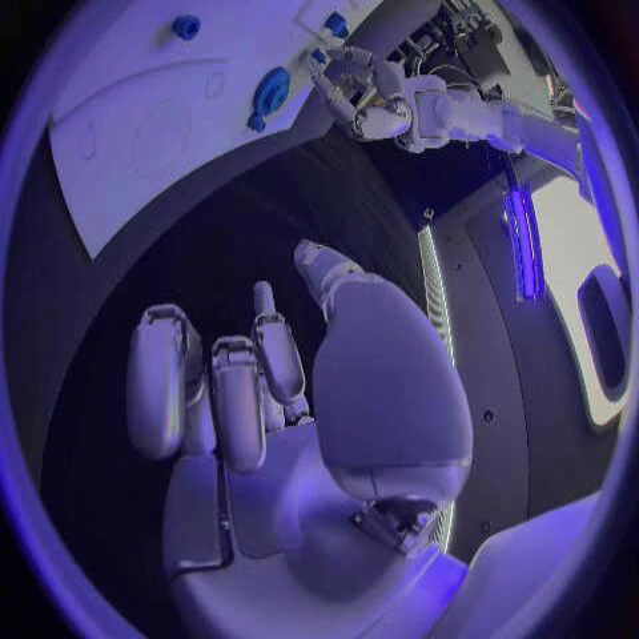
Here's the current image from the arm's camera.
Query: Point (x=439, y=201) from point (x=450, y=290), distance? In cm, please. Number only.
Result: 130
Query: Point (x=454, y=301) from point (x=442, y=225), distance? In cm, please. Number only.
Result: 117
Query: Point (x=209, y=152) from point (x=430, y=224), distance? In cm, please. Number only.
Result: 321
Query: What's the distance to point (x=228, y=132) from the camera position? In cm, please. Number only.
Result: 16
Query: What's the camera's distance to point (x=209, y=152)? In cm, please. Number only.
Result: 16
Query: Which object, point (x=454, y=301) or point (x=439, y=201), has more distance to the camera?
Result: point (x=439, y=201)
